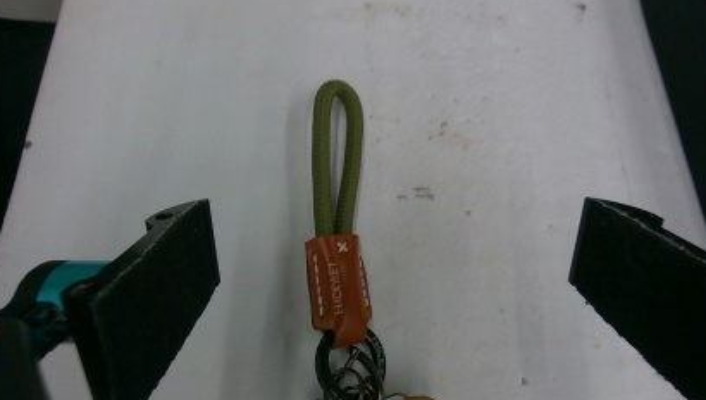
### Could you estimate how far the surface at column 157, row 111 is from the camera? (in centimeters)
roughly 15.8 cm

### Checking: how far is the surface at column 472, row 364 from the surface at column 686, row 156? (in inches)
roughly 5.8 in

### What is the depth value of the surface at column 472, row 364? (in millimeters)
roughly 142 mm

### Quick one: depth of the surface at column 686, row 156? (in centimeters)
roughly 18.0 cm

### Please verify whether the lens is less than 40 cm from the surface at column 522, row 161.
yes

